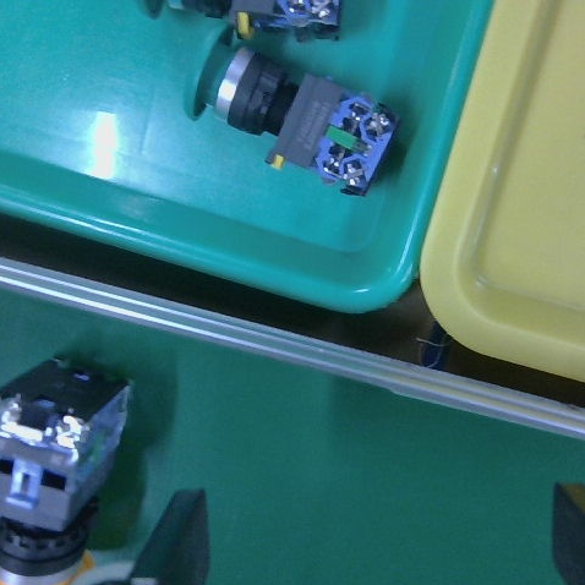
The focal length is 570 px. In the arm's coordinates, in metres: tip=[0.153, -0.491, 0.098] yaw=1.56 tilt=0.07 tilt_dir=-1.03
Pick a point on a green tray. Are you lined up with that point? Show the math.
Green tray: at (69, 129)
Going straight down, the gripper lands at: (374, 451)
Error right in the picture: about -0.128 m
Error up in the picture: about 0.118 m
Picture right, in the arm's axes = (cos(yaw), sin(yaw)) = (cos(1.56), sin(1.56)) = (0.011, 1.000)
Picture up, in the arm's axes = (-sin(yaw), cos(yaw)) = (-1.000, 0.011)
Move = error right * picture right + error up * picture up = -0.128 * (0.011, 1.000) + 0.118 * (-1.000, 0.011) = (-0.119, -0.127) m
New position = tip + move = (0.153, -0.491) + (-0.119, -0.127) = (0.034, -0.618) m
Distance to move = sqrt((-0.119)^2 + (-0.127)^2) = 0.174 m
Lined up (within 0.02 m)? 0.174 >= 0.02, so no
